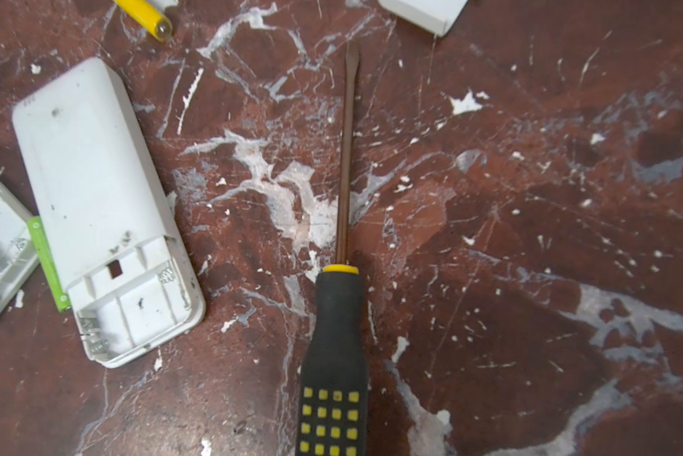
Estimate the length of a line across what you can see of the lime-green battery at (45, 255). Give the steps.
True size ≈ 4.4 cm
Opposite edges: (32, 218), (65, 310)
Size in pixels = √((65 - 32)² + (310 - 218)²) = 98 px
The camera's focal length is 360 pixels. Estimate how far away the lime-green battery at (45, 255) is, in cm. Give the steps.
Depth = focal length · true size / size in pixels = 360 · 4.4 / 98 = 16.2 cm
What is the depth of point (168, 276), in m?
0.157
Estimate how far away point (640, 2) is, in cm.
14.6
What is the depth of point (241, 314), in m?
0.160
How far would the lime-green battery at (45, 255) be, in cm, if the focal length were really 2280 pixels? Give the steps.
Depth = focal length · true size / size in pixels = 2280 · 4.4 / 98 = 102.4 cm
